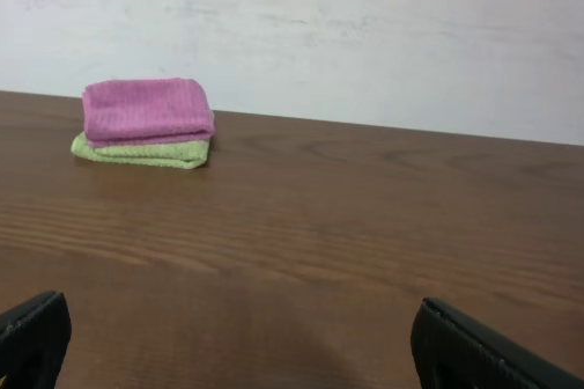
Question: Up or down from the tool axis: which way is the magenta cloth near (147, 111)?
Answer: Down

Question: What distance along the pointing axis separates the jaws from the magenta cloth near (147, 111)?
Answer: Roughly 38.7 cm

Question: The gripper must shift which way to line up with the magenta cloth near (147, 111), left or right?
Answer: Left

